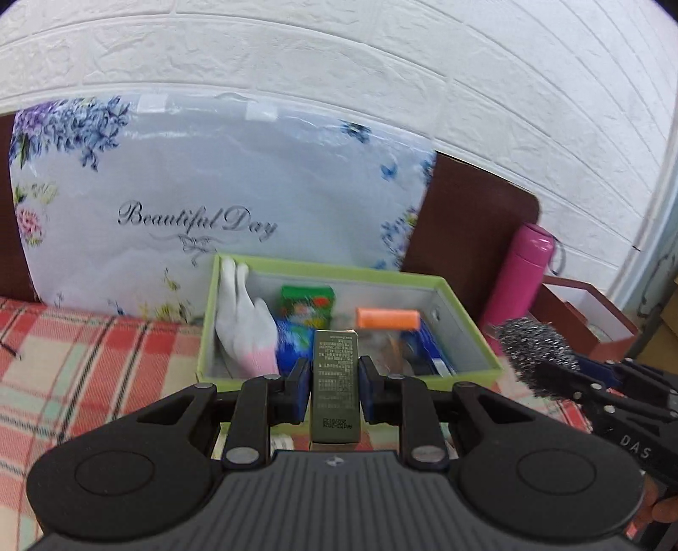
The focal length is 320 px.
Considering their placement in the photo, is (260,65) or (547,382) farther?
(260,65)

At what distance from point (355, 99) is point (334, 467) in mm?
321

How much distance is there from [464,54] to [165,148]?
1.101 ft

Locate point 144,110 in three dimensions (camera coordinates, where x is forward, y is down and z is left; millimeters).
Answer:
(220, -164, 177)

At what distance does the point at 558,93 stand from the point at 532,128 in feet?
0.263

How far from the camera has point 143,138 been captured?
0.234m

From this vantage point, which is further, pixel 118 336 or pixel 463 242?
pixel 463 242

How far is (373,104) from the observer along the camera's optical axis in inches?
11.36

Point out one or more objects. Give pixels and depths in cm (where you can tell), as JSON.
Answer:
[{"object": "olive-green carton", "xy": [336, 377], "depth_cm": 13.7}, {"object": "open lime-green box", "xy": [439, 319], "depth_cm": 38.7}, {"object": "white glove", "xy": [244, 316], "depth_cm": 29.6}, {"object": "green box", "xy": [466, 373]}]

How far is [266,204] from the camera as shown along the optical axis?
0.997ft

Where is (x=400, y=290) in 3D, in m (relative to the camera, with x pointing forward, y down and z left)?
(0.391, 0.005, -0.083)

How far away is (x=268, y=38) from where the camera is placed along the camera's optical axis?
0.746 feet

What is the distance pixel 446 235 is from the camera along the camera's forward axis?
0.373 m

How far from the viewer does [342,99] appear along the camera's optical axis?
280 mm

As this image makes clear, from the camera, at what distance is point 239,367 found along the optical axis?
263mm

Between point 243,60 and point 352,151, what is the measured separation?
145mm

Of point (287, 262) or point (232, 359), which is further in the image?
point (287, 262)

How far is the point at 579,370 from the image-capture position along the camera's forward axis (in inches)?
6.52
